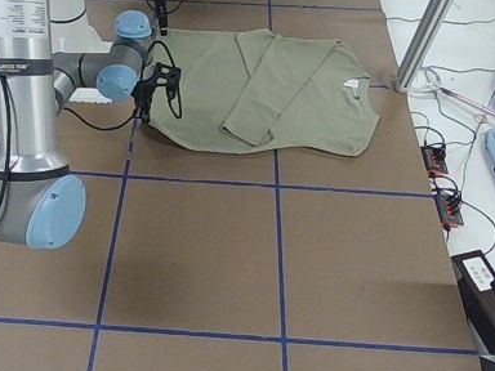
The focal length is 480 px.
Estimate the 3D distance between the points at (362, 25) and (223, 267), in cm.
105.3
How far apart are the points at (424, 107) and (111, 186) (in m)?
1.058
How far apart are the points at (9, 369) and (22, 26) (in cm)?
68.6
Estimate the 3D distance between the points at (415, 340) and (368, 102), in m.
0.713
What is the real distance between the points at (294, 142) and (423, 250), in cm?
42.4
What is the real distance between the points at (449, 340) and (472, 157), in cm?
67.0
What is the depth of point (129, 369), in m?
0.974
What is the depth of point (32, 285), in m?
1.079
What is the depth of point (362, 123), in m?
1.358
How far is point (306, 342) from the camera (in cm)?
100.5
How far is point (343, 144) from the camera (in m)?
1.290
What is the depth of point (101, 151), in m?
1.305
